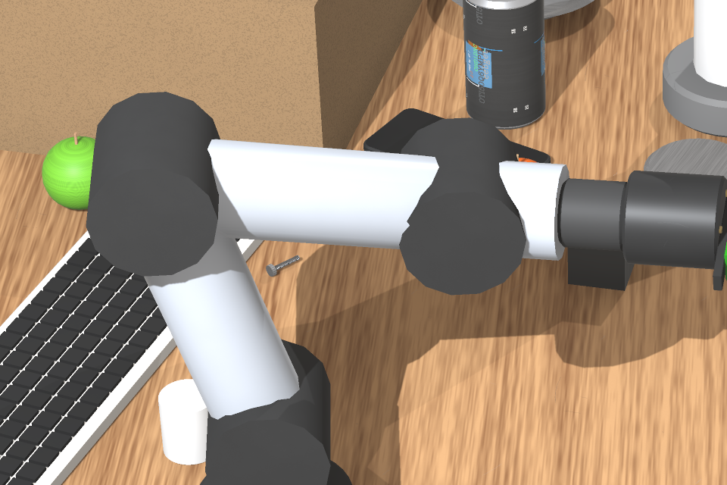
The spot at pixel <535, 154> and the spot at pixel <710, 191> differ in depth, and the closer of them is the spot at pixel <710, 191>.
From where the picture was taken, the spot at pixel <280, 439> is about 2.24 m away.
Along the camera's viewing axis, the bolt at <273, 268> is 2.59 m out.
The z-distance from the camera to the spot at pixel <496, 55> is 2.71 m.
